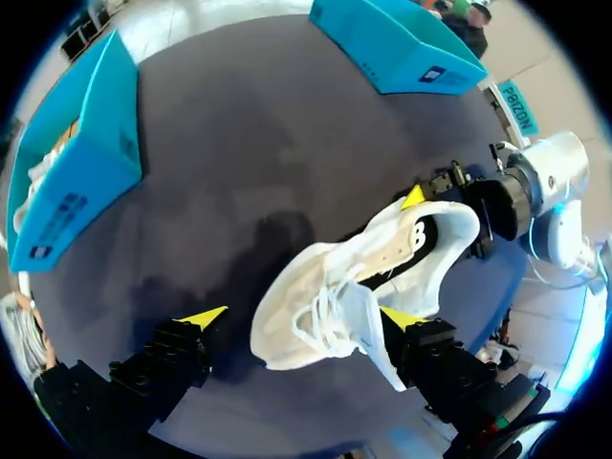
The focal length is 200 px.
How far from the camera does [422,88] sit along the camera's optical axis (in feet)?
0.93

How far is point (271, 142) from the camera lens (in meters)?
0.24

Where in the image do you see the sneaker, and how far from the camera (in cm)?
(354, 288), 14.8 cm

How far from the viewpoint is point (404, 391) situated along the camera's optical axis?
0.859ft

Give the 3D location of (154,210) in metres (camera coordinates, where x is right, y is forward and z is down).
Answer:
(-0.198, 0.212, -0.031)

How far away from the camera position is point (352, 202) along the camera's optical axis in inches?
10.24

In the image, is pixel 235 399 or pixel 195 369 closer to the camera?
pixel 195 369

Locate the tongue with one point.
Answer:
[375, 326]

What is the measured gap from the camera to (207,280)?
223 millimetres

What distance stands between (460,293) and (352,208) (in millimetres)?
282

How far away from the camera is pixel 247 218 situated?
0.23 m

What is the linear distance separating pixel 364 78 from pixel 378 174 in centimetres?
20.2

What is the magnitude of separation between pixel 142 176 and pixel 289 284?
251 mm

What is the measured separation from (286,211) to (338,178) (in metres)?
0.08

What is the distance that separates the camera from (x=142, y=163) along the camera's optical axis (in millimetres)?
209

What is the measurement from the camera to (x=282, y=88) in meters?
0.25

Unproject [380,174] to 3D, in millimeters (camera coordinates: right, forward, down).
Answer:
(110, 270, -87)

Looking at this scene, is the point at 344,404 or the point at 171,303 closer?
the point at 171,303

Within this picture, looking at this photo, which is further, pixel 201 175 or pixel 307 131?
pixel 307 131
